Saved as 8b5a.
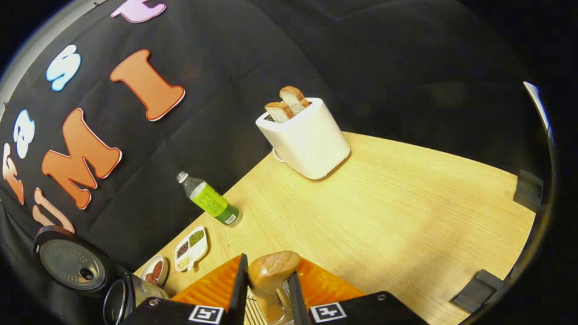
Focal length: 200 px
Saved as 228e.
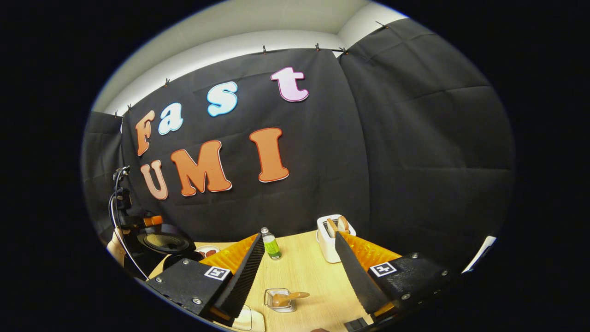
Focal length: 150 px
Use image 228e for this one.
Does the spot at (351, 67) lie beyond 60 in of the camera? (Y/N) N
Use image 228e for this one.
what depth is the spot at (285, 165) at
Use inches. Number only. 30.4
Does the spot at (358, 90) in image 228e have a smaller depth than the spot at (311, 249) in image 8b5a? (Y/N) N
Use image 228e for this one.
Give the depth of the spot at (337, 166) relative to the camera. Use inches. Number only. 31.6
